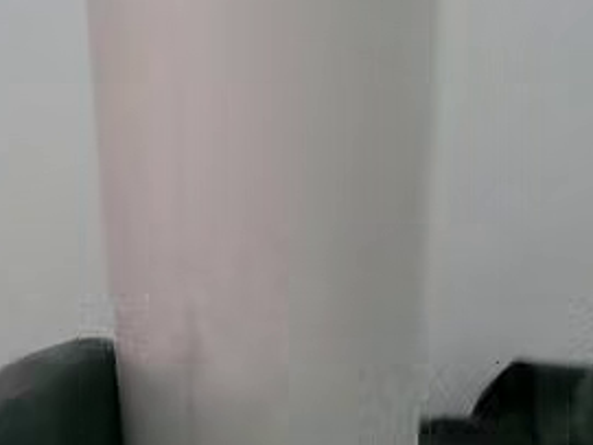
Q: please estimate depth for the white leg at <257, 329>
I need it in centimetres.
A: About 8.1cm
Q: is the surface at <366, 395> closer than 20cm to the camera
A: Yes
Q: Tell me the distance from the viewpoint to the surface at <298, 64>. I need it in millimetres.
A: About 78mm
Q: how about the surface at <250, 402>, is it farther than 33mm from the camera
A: Yes
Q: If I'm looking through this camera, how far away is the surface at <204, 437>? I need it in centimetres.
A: About 8.3cm
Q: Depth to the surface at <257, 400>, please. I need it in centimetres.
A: About 8.2cm
